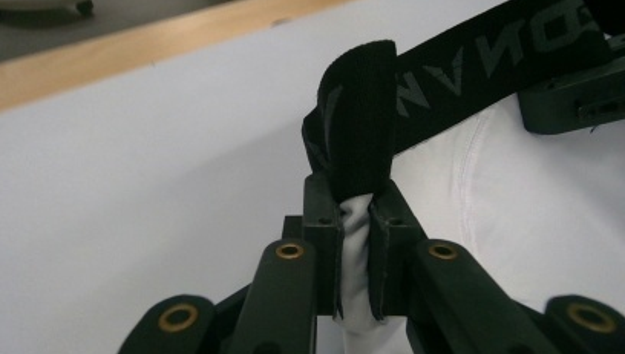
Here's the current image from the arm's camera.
Tell me the distance between the point at column 282, row 270 and the waistband near column 356, row 124. (Unit: inches) Digits only.
1.6

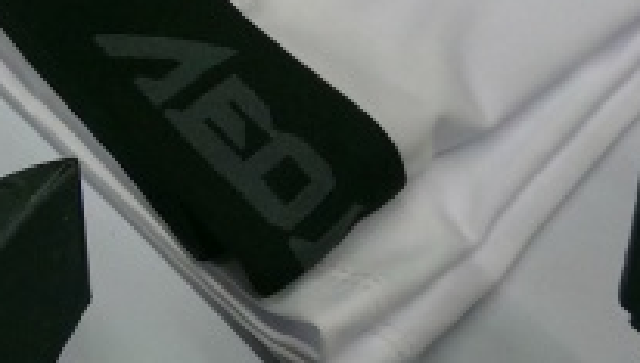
Tell me the distance between the point at column 638, row 110 and the layered white hem near column 414, row 302. (Unit: inches) Digits only.
2.7

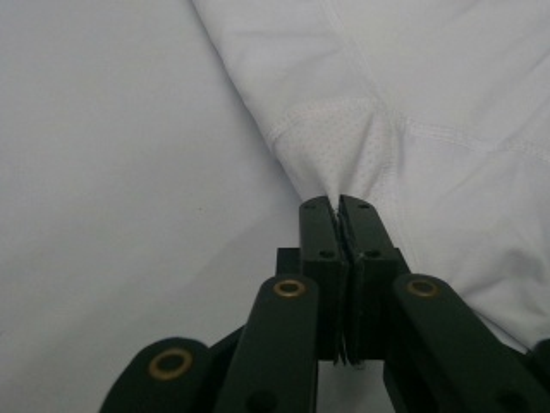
Tell me the distance between the point at column 52, row 159 and the cloth near column 447, row 155. (Unit: inches) Digits only.
5.5

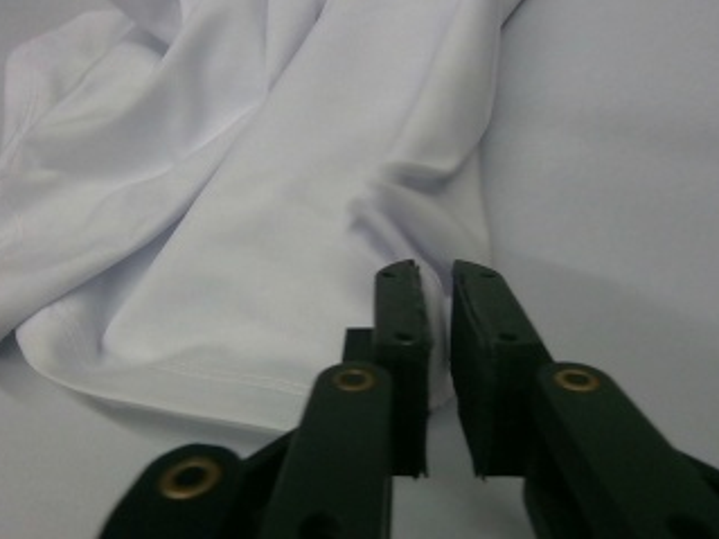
Tell me the distance between the point at column 623, row 102 and the white shorts near column 255, row 201. (Unit: inches) Digits only.
4.6

